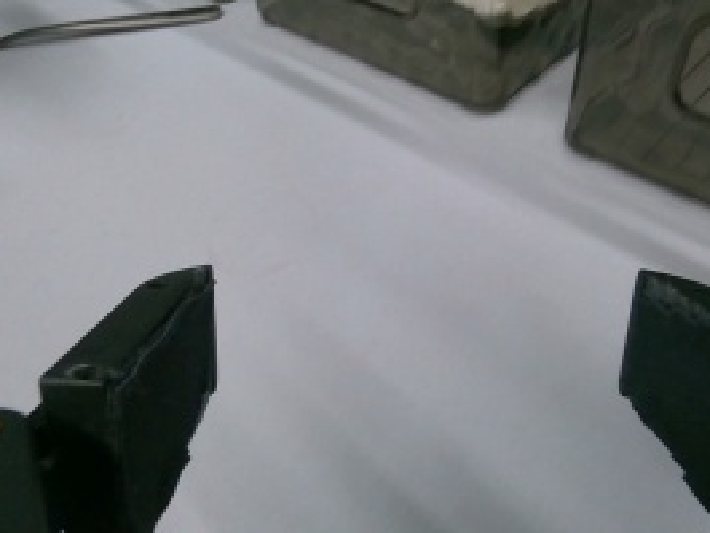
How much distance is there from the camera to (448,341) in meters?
0.165

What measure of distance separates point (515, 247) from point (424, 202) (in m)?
0.036

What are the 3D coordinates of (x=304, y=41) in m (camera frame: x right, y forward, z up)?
(-0.024, 0.280, 0.109)

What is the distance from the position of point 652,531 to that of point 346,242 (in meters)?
0.116

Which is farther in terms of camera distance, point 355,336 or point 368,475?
point 355,336

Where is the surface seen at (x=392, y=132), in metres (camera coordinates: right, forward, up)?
(0.015, 0.227, 0.052)

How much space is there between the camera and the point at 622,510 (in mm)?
131

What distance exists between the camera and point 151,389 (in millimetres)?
72

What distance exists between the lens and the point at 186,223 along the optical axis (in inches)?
8.33

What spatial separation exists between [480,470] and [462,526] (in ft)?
0.046

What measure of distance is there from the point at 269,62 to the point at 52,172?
0.352 ft

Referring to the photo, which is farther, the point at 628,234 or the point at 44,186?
the point at 44,186

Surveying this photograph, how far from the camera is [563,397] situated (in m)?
0.150

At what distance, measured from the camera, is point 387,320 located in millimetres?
173

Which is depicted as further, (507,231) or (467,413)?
(507,231)

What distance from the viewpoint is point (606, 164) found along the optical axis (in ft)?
0.657

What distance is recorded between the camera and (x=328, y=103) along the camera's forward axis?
0.807ft

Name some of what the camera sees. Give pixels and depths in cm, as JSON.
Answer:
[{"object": "fork", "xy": [30, 33], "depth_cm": 32.1}]
